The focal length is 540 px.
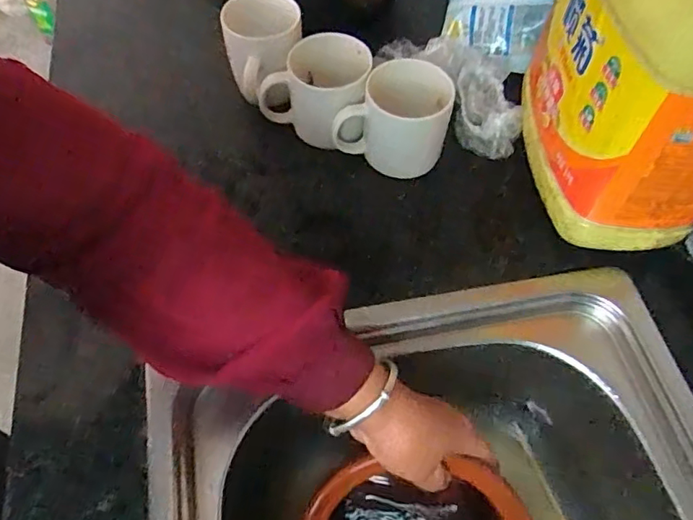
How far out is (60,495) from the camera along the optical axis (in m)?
0.358

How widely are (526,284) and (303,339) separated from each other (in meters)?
0.217

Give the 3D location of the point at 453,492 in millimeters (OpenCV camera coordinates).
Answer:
(95, 207, 480)

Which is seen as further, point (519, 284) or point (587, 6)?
point (519, 284)

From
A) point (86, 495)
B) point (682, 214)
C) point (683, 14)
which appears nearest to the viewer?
point (683, 14)

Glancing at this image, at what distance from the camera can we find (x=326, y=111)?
475 millimetres

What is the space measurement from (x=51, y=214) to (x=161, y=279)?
62 mm

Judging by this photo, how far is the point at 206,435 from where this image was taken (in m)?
0.392

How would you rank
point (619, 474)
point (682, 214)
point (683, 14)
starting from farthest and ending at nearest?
point (619, 474), point (682, 214), point (683, 14)

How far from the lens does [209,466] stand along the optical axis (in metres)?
0.384

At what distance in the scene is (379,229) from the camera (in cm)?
49.6

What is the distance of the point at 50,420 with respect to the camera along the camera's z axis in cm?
38.3

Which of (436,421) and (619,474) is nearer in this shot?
(436,421)

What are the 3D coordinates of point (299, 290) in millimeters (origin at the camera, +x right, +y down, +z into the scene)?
(-28, 18, 316)

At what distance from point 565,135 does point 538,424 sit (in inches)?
10.35

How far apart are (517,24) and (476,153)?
142mm

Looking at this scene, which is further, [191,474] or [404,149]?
[404,149]

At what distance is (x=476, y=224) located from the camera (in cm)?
49.1

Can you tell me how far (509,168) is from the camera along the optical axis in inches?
19.96

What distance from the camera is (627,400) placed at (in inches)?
16.26

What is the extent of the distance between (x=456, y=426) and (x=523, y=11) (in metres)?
0.402

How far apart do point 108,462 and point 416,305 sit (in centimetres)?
25.1

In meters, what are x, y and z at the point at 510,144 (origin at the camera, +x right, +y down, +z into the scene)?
(0.154, -0.109, 0.507)
